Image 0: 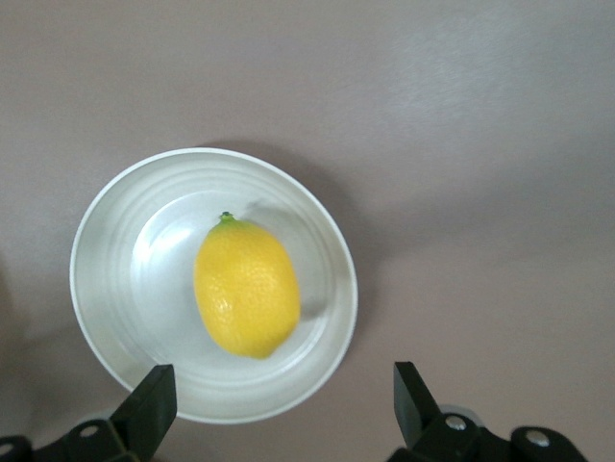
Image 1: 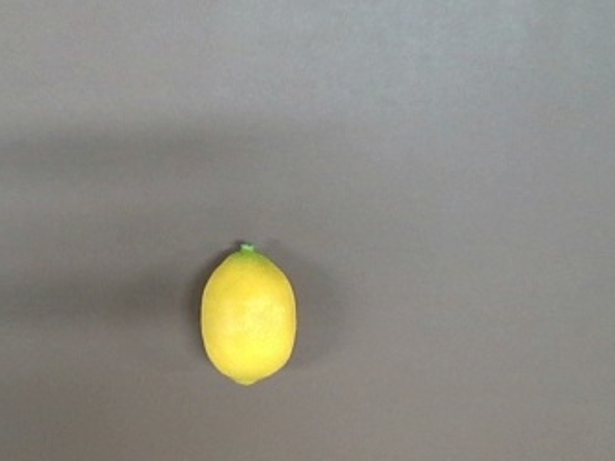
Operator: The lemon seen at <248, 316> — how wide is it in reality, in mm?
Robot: About 74 millimetres
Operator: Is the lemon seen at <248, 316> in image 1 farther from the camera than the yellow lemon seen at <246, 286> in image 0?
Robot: Yes
